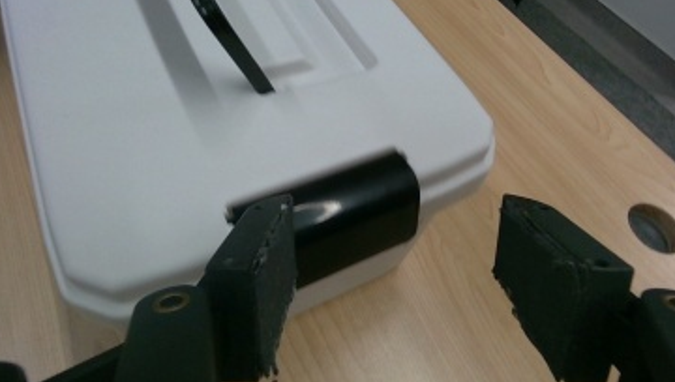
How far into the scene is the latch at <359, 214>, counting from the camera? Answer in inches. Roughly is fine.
Roughly 7 inches

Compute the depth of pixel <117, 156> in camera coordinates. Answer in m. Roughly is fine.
Roughly 0.17 meters

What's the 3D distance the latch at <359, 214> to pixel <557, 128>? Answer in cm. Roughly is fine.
Roughly 31 centimeters

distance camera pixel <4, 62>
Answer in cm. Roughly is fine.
Roughly 36 centimeters

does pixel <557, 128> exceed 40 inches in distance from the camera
No

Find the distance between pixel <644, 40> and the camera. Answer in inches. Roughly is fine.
Roughly 57 inches

